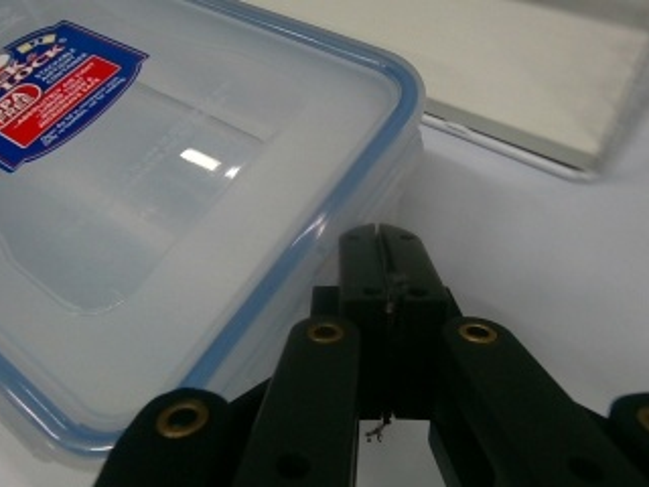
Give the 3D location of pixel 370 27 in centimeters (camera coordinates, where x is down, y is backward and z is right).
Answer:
(-10.5, -21.4, 2.2)

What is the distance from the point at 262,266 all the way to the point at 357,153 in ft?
0.204

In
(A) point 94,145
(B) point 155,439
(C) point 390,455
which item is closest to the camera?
(B) point 155,439

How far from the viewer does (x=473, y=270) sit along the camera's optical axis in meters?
0.159

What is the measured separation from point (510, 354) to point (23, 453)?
0.158 metres

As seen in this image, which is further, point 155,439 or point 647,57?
point 647,57

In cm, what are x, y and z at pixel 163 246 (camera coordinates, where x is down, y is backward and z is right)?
(0.1, -17.6, -6.4)

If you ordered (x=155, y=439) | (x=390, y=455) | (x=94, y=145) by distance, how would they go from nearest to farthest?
(x=155, y=439)
(x=390, y=455)
(x=94, y=145)

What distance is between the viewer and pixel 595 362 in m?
0.139

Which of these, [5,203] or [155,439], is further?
[5,203]

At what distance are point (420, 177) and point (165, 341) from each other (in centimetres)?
11.7

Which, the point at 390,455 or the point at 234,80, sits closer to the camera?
the point at 390,455

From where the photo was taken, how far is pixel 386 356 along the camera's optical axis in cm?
8.0

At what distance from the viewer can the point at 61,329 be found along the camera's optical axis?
0.535 ft

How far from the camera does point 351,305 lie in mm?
80

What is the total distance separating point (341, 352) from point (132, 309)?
0.121m

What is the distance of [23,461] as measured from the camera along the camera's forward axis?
144mm

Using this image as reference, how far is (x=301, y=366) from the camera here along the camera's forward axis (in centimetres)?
6.6

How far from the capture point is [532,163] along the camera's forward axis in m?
0.177

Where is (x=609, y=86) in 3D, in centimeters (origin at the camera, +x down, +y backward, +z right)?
(-6.5, -17.8, 11.7)

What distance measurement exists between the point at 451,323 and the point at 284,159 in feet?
0.430

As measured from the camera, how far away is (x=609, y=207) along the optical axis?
0.166 metres
